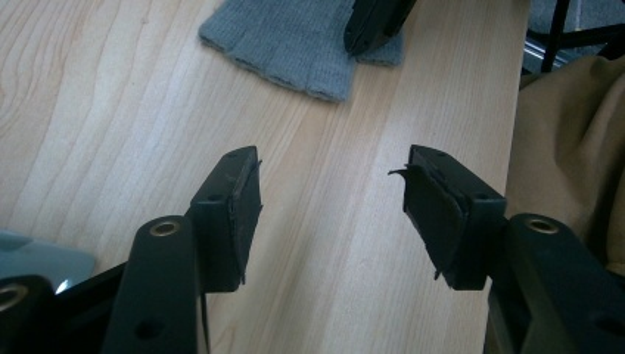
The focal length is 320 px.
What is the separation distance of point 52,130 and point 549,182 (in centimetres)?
29.3

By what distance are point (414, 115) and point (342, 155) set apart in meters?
0.055

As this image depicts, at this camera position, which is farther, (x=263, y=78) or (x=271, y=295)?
(x=263, y=78)

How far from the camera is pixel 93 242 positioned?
14.6 centimetres

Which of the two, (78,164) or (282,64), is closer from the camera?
(78,164)

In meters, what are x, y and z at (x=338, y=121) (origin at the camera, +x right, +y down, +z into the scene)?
(0.015, -0.032, 0.185)

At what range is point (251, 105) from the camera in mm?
178

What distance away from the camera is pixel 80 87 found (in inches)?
6.48

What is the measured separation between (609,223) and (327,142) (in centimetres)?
19.1

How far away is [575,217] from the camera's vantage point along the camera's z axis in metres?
0.209

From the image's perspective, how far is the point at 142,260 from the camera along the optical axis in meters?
0.063

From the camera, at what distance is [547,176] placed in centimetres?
21.4

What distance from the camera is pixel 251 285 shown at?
153 mm

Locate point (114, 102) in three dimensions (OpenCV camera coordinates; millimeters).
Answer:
(-103, -39, 166)

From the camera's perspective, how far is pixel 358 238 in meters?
0.169

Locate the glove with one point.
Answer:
[295, 40]

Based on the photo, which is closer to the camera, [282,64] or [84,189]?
[84,189]
